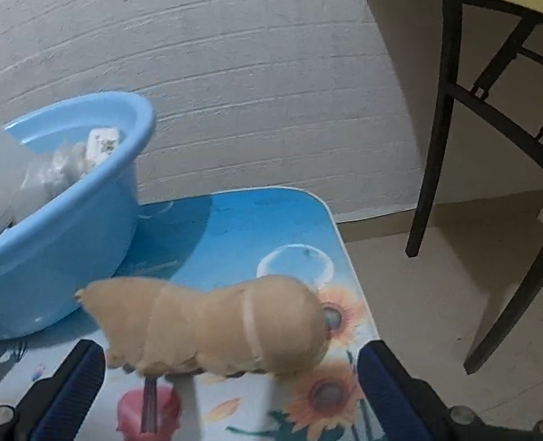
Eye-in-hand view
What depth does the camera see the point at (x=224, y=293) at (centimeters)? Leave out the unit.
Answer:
15.3
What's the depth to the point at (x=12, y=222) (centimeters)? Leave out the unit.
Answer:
16.7
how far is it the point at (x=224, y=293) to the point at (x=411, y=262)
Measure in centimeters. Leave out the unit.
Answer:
89.5
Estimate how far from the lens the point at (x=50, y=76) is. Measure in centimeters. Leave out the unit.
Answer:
57.6
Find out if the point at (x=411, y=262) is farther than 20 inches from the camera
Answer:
yes
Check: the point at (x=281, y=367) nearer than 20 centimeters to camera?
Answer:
yes
